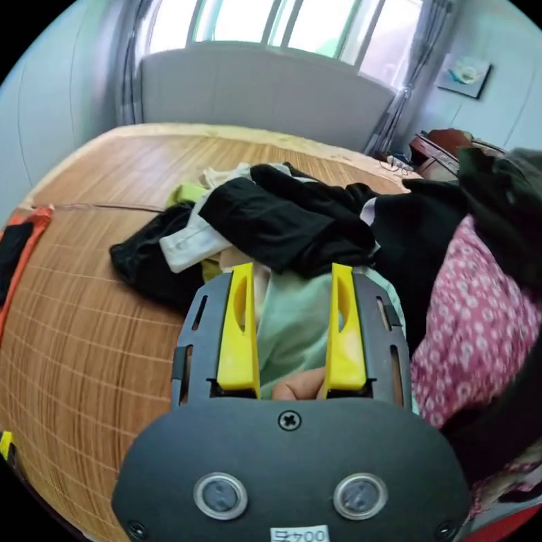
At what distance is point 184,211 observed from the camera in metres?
0.347

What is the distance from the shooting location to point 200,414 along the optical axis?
4.5cm

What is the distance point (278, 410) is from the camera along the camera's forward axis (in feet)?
0.148

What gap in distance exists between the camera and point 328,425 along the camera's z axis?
0.040 meters

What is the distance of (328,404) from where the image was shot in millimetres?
45

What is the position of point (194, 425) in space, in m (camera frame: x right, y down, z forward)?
(-0.023, 0.043, 0.042)

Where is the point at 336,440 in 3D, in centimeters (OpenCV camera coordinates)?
(1.6, 4.4, 3.6)

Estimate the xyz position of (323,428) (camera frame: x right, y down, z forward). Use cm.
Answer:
(1.3, 4.2, 3.9)

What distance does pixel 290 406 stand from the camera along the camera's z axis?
46mm

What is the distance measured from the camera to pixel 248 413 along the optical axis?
4.5cm

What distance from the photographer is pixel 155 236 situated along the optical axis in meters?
0.331

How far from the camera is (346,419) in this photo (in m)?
0.040
